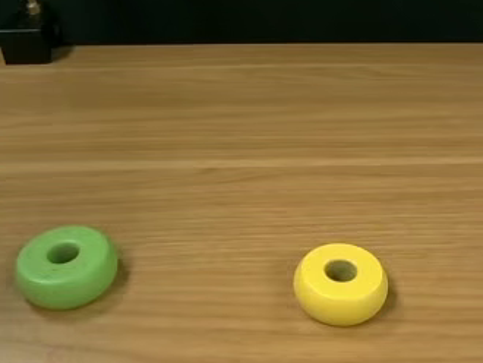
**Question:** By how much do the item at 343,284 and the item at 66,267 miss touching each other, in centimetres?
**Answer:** 9.5

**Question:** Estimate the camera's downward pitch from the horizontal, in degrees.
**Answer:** 35

